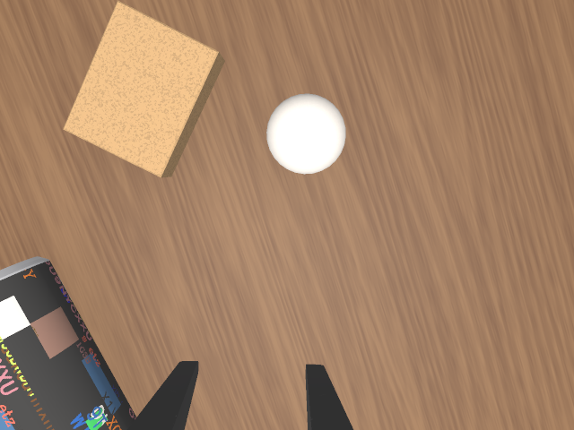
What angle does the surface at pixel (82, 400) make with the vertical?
31°.
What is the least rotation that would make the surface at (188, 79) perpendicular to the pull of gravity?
0°.
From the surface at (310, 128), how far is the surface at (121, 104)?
4.1 in.
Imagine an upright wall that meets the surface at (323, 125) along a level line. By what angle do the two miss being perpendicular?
24°.
